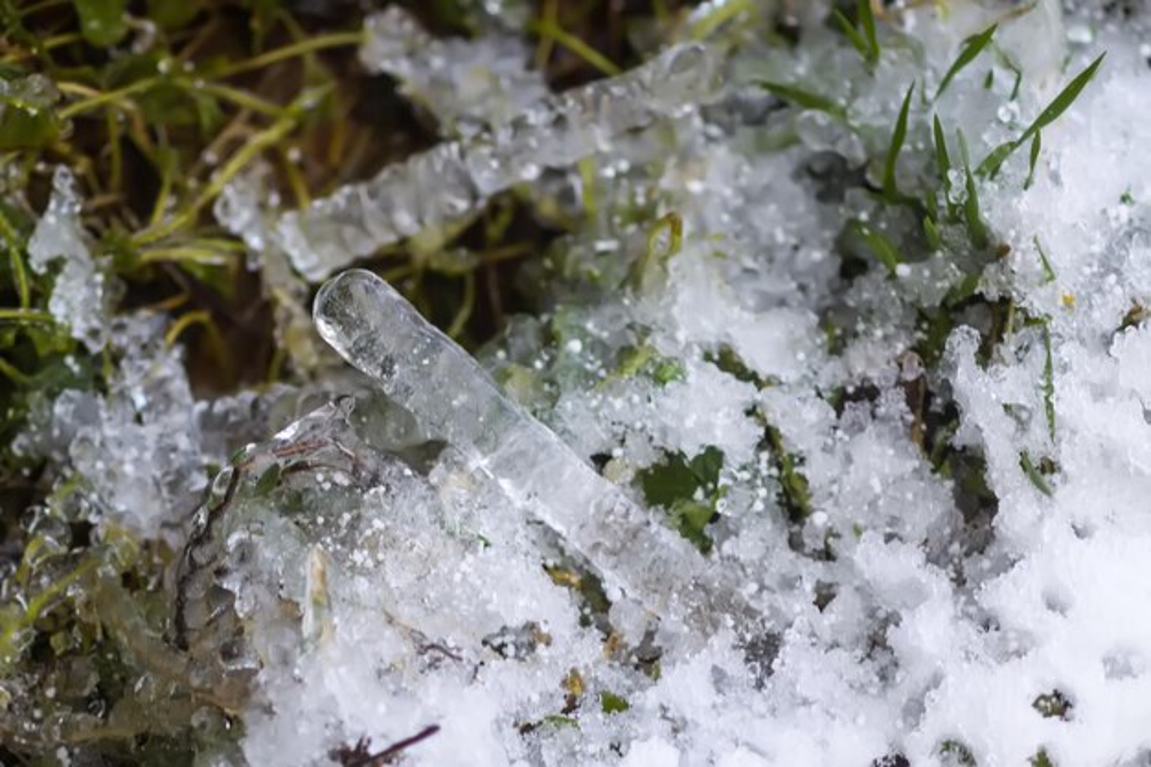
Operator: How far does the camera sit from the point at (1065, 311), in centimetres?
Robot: About 32.8 cm.
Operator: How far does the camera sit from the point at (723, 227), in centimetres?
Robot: About 36.4 cm.
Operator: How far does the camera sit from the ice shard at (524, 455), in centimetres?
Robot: About 32.2 cm.
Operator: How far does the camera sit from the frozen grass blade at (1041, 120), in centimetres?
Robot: About 32.3 cm.
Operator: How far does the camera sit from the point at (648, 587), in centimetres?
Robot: About 32.2 cm.
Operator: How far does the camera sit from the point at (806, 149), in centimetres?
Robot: About 37.0 cm.
